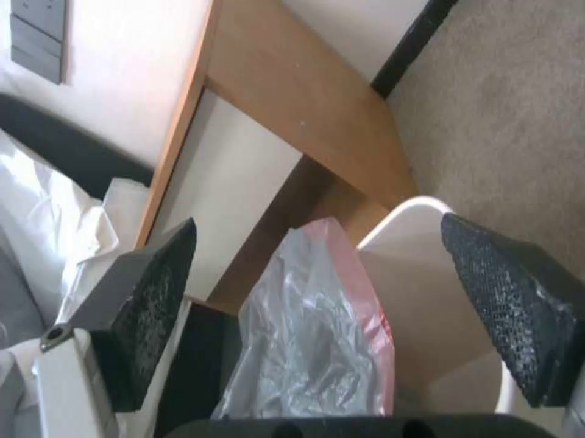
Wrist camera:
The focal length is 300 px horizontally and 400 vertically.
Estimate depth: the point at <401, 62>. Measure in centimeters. I'd estimate 70.2 cm.
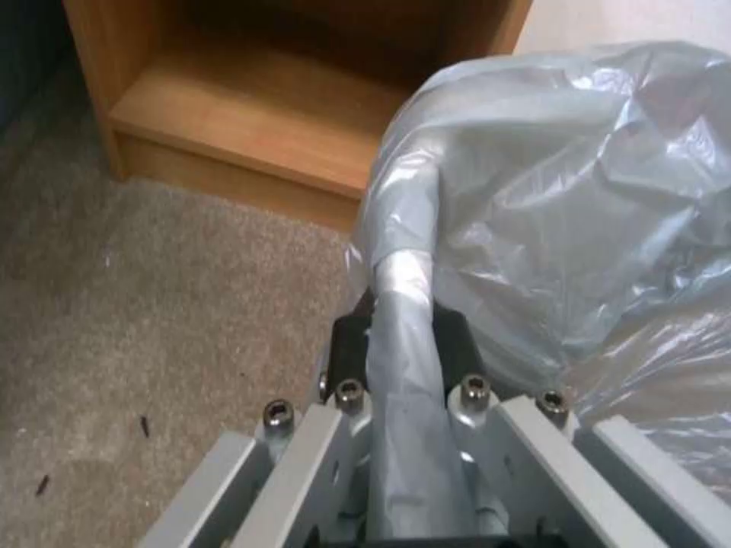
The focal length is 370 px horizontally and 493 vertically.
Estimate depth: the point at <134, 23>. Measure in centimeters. I'd estimate 41.4 cm.
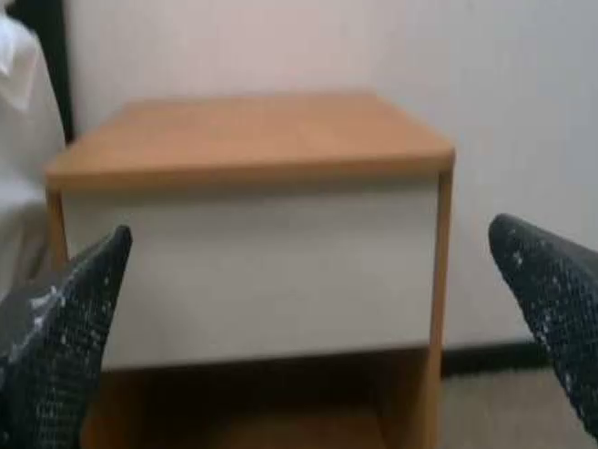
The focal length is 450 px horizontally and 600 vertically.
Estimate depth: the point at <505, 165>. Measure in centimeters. I'd estimate 82.2 cm.
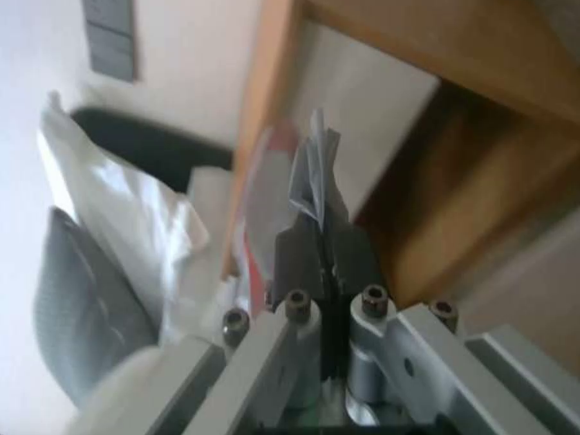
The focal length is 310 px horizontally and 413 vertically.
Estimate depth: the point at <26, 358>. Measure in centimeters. I'd estimate 135.0 cm.
